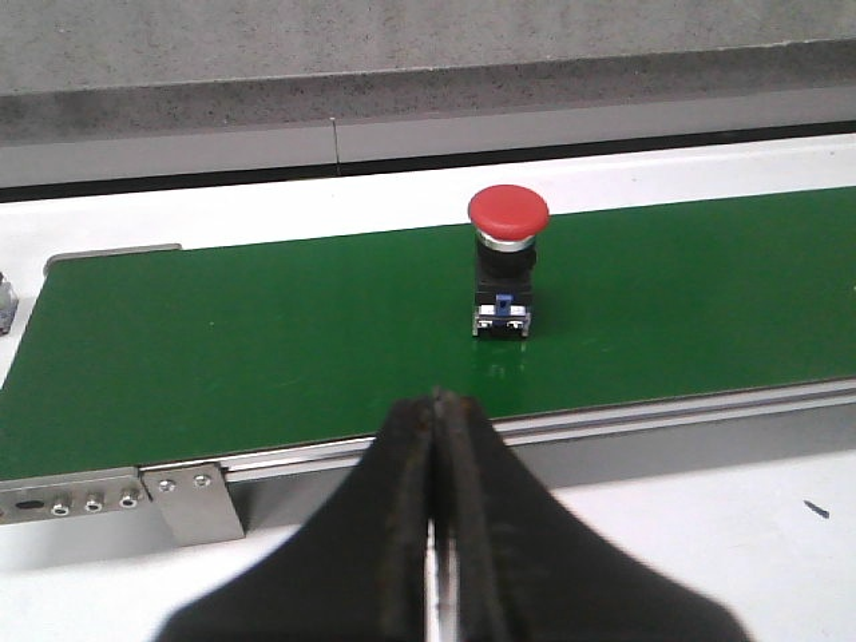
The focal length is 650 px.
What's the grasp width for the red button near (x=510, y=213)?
1.4 in.
